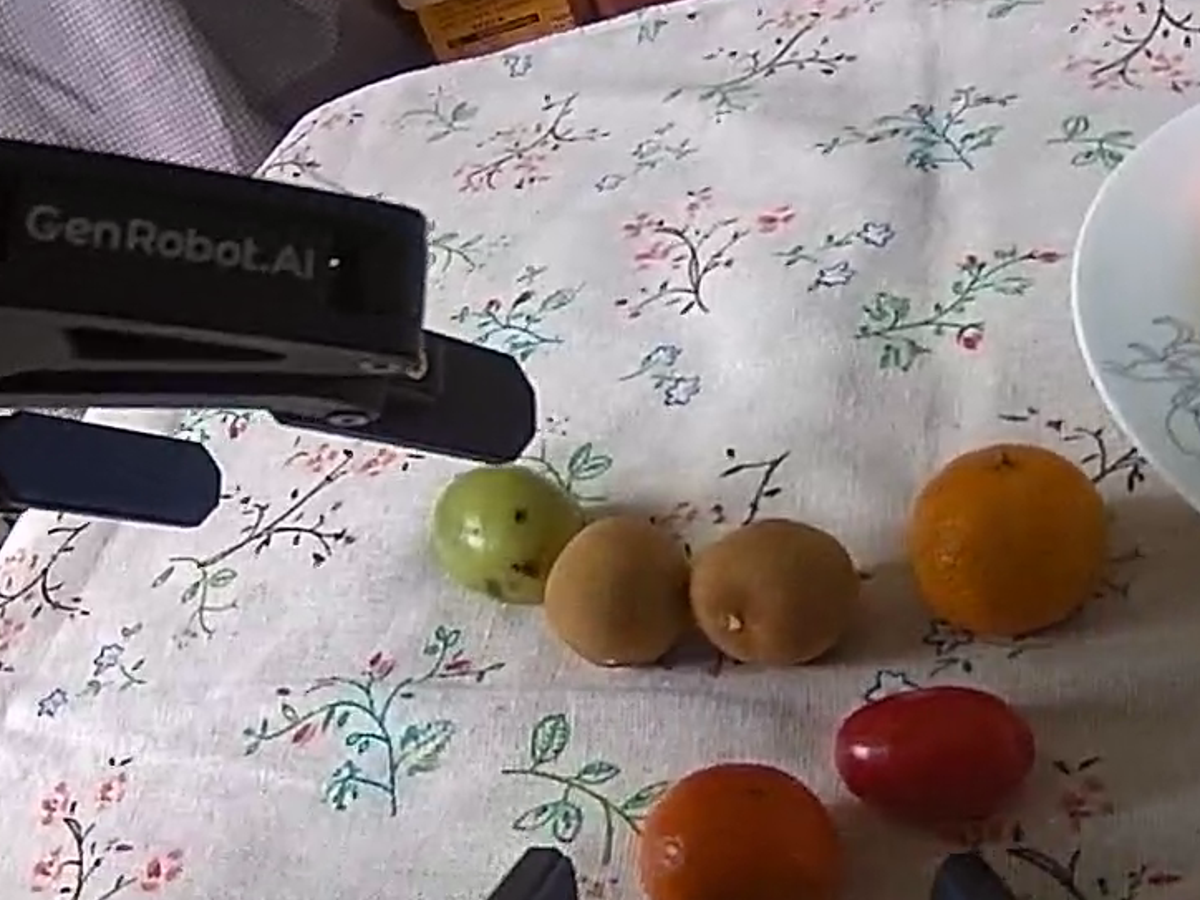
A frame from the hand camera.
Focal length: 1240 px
**If things can only be pushed leftward in the camera's view, which of the large orange near [741, 839] or the red tomato near [933, 758] should be pushed to widen the gap between them?**
The large orange

**Camera's view: is rightward or leftward the way to push the large orange near [741, 839] so it ends up touching the red tomato near [933, 758]?**
Rightward

